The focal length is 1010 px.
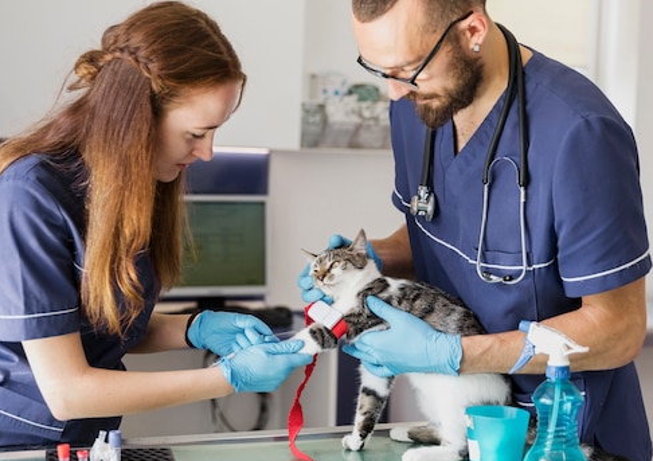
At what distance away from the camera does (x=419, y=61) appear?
5.56 ft

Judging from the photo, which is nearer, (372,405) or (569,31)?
(372,405)

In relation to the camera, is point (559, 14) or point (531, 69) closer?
point (531, 69)

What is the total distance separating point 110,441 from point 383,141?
7.63ft

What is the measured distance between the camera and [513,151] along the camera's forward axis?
1.75 m

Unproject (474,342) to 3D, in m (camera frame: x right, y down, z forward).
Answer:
(0.24, 0.18, 1.63)

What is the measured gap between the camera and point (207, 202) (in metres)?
3.54

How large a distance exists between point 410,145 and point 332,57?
1584mm

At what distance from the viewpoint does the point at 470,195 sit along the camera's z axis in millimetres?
1825

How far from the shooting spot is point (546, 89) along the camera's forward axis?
1.75m

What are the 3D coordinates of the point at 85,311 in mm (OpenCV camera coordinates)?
(-376, 126, 1567)

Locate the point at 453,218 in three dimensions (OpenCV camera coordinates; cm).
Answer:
(24, -2, 187)

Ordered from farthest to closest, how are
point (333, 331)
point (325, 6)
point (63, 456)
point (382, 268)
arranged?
point (325, 6)
point (382, 268)
point (333, 331)
point (63, 456)

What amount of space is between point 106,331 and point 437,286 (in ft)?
2.14

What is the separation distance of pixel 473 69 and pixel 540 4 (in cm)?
239

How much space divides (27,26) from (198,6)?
525 millimetres

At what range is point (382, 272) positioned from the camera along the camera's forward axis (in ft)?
6.76

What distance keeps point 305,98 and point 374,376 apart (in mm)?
1894

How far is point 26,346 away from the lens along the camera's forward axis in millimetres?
1518

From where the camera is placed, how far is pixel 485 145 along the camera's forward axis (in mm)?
1812

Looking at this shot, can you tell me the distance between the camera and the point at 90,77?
5.43ft

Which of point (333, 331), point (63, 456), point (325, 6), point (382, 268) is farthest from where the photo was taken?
point (325, 6)

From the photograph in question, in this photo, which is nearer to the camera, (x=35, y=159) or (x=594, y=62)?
(x=35, y=159)
